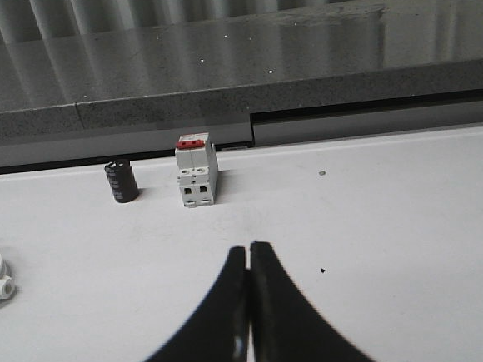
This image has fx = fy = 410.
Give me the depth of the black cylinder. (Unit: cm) 47.4 centimeters.
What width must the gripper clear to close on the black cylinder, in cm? 2.8 centimeters.
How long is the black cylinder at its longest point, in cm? 5.0 centimeters.
